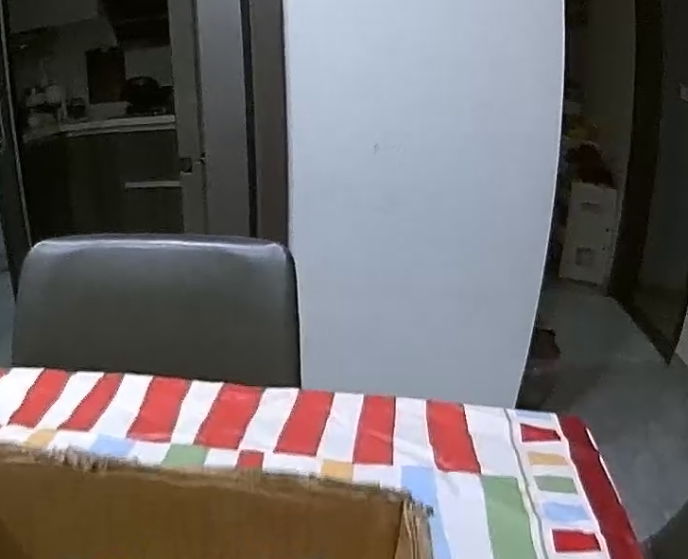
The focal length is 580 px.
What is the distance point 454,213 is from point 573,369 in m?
1.374

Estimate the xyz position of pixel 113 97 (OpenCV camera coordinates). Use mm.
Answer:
(-1381, -1228, 3435)

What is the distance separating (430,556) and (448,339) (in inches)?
48.20

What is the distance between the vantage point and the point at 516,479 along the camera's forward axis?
0.478 metres

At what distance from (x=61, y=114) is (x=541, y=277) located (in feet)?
10.490

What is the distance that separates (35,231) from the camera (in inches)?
62.69

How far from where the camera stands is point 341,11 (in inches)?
45.35

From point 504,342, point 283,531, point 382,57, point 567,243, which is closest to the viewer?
point 283,531

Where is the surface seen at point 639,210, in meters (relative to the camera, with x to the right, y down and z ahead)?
(1.768, -0.496, 3.153)

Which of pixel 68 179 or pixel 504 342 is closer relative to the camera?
pixel 504 342

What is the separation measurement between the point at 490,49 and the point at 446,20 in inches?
4.19

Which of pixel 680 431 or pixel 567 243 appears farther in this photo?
pixel 567 243

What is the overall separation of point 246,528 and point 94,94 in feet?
12.420

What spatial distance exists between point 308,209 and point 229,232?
0.303 meters

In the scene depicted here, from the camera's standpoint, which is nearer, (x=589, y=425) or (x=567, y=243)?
(x=589, y=425)

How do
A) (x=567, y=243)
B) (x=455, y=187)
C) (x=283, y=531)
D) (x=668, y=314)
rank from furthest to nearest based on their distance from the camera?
(x=567, y=243) → (x=668, y=314) → (x=455, y=187) → (x=283, y=531)

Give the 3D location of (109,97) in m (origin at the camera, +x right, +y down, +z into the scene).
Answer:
(-1.414, -1.235, 3.437)

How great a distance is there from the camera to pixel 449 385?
4.730 feet

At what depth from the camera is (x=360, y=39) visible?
46.12 inches

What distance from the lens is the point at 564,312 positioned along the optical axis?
293.1cm

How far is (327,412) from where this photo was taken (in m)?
0.552

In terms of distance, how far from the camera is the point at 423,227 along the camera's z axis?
1311mm

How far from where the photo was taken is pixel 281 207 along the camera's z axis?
51.49 inches
